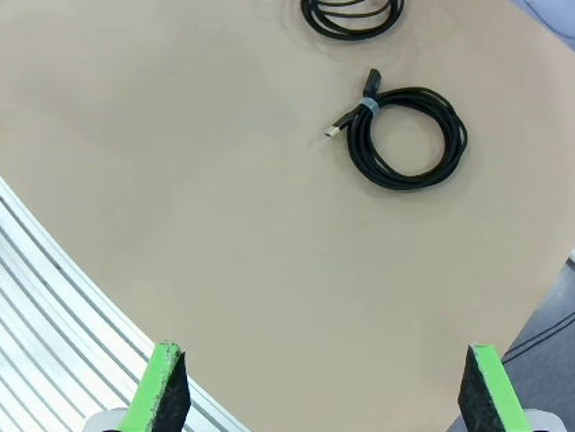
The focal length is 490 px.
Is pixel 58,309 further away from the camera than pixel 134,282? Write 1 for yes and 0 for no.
1
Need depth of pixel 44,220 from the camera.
49.6 centimetres
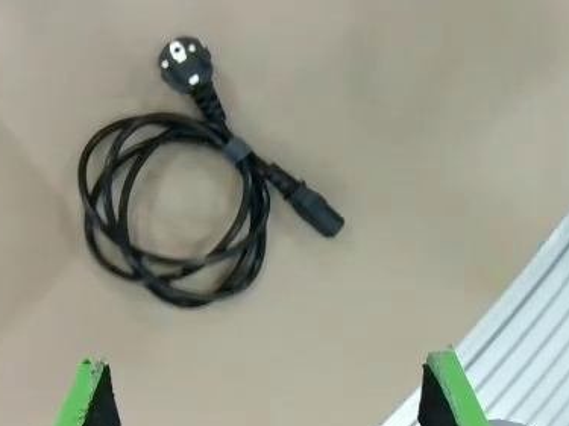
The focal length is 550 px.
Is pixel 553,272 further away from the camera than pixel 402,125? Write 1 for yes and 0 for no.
1
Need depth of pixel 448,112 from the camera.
40.5 centimetres
